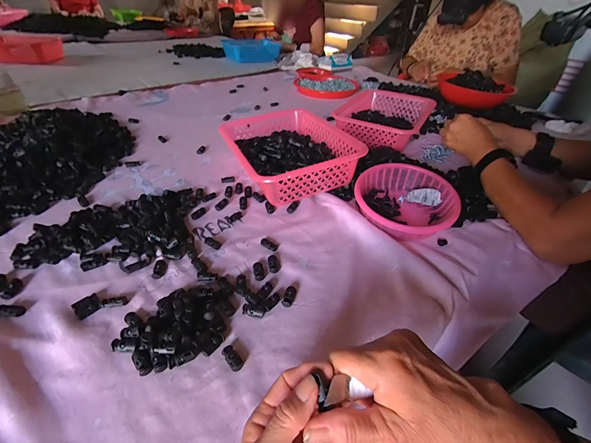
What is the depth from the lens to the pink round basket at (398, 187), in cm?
52.6
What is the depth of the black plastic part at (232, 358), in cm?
32.6
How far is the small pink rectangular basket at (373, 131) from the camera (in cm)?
82.2
